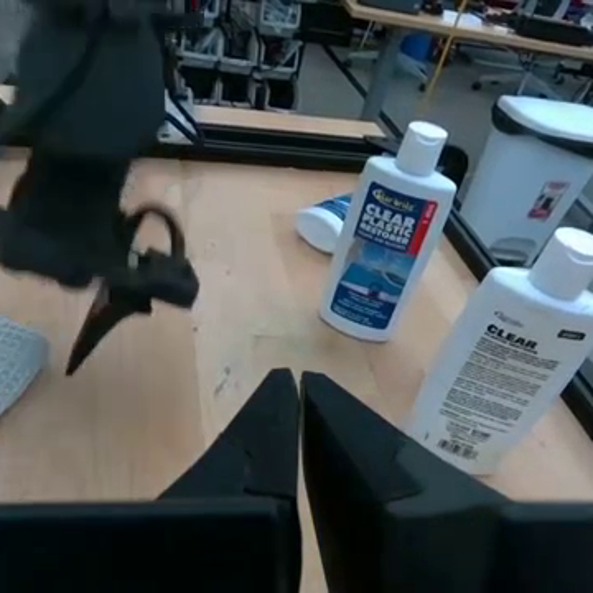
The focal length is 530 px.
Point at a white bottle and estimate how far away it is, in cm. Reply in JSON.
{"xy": [527, 330], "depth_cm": 29.1}
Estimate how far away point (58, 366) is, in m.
0.387
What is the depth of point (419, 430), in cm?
36.7
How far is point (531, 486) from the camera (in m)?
0.369
